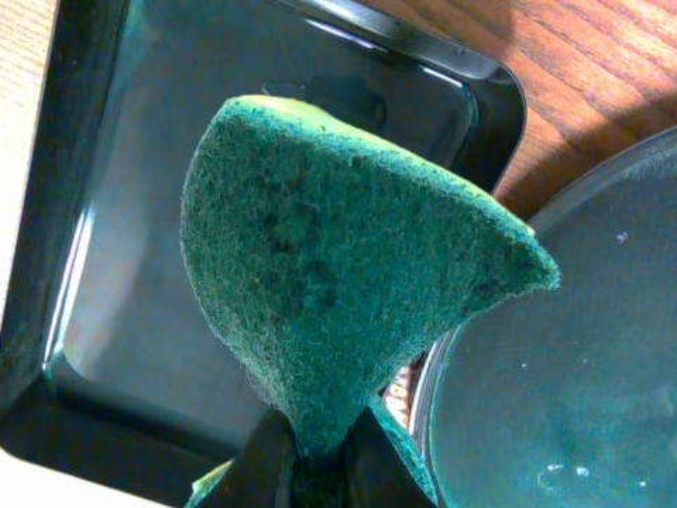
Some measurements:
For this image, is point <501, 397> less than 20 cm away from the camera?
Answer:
No.
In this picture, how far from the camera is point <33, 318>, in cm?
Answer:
23.4 cm.
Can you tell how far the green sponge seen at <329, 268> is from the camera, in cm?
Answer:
7.2 cm.
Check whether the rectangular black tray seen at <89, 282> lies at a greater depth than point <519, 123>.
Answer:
Yes.
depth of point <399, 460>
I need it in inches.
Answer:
2.6 in.
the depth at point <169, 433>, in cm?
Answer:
28.1 cm.
